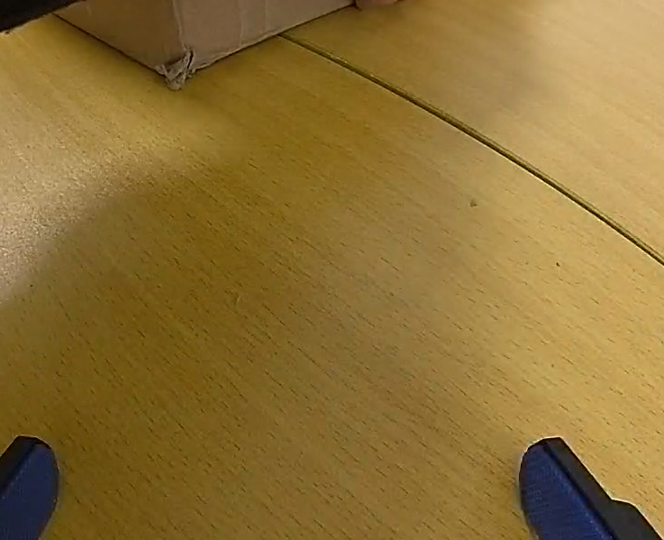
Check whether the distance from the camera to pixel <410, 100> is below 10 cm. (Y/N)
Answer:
N
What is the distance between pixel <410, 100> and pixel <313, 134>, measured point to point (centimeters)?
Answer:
Looks like 4 cm.
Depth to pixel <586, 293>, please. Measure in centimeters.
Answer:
Maybe 15 cm.
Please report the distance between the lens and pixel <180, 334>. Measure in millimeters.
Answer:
Depth: 132 mm.
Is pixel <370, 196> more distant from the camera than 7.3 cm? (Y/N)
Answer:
Y
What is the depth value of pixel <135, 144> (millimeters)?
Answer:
It's roughly 174 mm from the lens.
